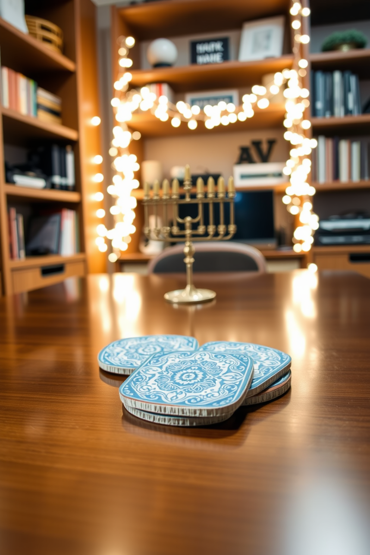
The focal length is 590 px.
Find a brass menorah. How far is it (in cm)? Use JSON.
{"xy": [189, 222], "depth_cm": 96.7}
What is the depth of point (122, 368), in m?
0.686
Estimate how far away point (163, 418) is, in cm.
62.5
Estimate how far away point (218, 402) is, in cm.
62.0
